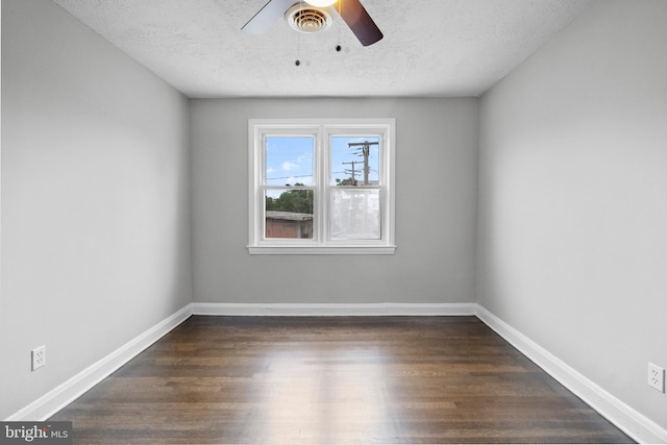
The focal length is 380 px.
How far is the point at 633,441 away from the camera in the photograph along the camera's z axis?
1985 mm

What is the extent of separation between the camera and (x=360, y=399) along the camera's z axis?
239 cm

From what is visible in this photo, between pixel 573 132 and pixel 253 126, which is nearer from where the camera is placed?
pixel 573 132

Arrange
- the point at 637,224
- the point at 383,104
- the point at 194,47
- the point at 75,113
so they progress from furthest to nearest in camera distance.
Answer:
the point at 383,104
the point at 194,47
the point at 75,113
the point at 637,224

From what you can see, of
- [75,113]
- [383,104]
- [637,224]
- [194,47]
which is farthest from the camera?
[383,104]

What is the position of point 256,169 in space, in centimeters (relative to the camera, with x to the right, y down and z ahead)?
(-88, -61, 434)

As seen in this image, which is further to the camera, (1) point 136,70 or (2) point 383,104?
(2) point 383,104

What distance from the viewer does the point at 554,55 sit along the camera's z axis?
2750mm

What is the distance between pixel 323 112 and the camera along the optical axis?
423 centimetres

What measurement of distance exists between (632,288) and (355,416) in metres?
1.69

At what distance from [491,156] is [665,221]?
7.02 ft

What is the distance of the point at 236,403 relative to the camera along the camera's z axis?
2.33 m

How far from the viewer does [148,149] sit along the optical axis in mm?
3389

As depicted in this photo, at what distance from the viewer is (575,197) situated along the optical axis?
8.30 feet

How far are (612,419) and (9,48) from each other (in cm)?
385

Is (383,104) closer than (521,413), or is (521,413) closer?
(521,413)

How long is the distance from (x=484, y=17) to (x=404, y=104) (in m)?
1.73

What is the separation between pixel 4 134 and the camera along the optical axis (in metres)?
1.94

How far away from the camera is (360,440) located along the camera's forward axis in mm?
1973

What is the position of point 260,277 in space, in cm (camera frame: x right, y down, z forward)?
(-84, 63, 431)

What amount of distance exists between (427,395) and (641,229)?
155 centimetres

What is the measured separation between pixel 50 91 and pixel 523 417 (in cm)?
338

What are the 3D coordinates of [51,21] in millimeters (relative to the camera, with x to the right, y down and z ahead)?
(-1683, -1201, 2258)
